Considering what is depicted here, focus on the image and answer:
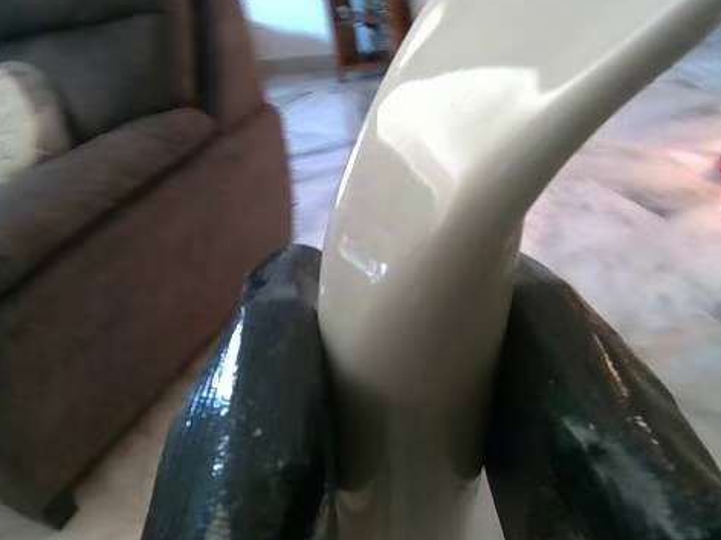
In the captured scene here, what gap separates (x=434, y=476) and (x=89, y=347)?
994 millimetres

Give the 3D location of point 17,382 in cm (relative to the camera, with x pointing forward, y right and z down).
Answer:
(86.6, -49.8, 16.3)

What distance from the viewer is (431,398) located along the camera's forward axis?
0.218 feet

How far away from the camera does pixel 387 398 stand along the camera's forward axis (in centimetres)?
6.7

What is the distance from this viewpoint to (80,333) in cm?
94.3

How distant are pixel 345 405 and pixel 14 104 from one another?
1.24 meters

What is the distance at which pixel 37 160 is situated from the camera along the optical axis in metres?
1.08

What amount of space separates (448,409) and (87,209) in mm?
966

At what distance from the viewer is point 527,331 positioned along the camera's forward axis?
0.227 ft

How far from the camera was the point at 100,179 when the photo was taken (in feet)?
3.14

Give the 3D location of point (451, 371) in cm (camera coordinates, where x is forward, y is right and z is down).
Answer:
(6.4, 0.9, 1.1)

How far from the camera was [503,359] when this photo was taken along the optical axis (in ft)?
0.23

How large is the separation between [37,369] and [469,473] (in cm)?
95.5

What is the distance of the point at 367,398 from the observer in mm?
68

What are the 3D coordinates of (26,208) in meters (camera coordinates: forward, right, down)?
(0.875, -0.488, -0.090)

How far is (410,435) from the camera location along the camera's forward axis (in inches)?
2.77
